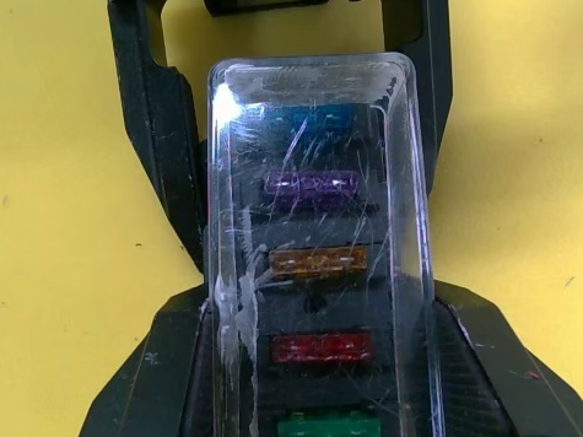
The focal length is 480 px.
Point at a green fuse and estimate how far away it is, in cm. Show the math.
Position in the image: (357, 430)
Edges: (277, 432), (380, 428)
Span in the image = sqrt((380 - 277)**2 + (432 - 428)**2) = 103 px
Physical span ~ 1.8 cm
Depth = focal length * physical span / span in the image = 480 * 1.8 / 103 = 8.4 cm
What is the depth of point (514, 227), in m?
0.129
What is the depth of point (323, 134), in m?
0.094
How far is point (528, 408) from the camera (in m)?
0.061
